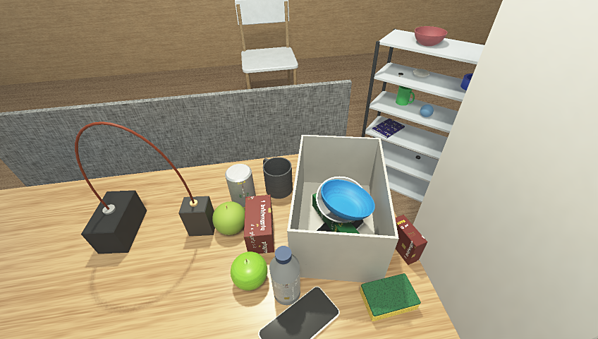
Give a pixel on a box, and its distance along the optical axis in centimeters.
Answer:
(409, 241), 63.3 centimeters

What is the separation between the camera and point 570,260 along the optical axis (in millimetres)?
661

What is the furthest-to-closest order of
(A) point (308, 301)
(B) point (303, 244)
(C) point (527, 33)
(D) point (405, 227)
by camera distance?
(C) point (527, 33) → (D) point (405, 227) → (A) point (308, 301) → (B) point (303, 244)

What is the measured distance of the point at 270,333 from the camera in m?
0.559

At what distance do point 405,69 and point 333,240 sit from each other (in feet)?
4.454

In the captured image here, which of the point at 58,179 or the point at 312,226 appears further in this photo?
the point at 58,179

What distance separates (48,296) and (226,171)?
457 mm

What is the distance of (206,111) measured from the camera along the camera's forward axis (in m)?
1.013

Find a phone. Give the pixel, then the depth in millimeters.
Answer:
[302,318], 579 millimeters

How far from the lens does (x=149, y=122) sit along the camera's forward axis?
100.4 cm

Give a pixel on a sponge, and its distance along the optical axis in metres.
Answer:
[389,296], 0.583 metres

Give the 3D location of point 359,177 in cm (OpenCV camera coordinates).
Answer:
(17.3, 2.3, 83.2)

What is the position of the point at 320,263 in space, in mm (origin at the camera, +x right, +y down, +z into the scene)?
(44, 192, 601)

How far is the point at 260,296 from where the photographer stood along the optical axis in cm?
62.1

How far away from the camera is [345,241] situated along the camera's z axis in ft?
1.780

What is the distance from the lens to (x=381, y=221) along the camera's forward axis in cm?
65.6

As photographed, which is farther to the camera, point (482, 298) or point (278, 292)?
point (482, 298)

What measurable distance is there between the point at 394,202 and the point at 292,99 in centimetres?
112.0

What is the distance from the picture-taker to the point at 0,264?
0.688 meters

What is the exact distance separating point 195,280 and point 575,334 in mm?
873

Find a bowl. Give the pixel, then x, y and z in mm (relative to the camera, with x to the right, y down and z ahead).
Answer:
(347,200), at (115, 73, 698)
